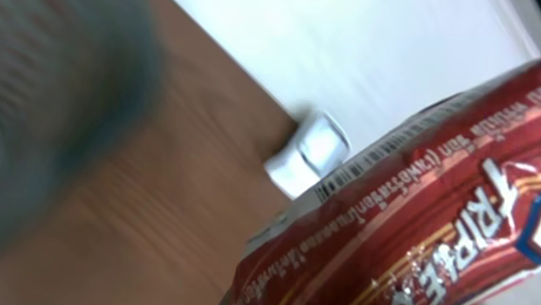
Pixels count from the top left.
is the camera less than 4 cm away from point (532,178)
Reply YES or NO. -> NO
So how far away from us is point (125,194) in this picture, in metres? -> About 0.458 m.
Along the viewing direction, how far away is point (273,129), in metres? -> Depth: 0.656 m.
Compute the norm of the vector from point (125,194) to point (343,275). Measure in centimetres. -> Somewhere around 43.4 cm.
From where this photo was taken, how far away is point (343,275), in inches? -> Around 2.7 in.
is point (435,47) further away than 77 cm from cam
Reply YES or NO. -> NO
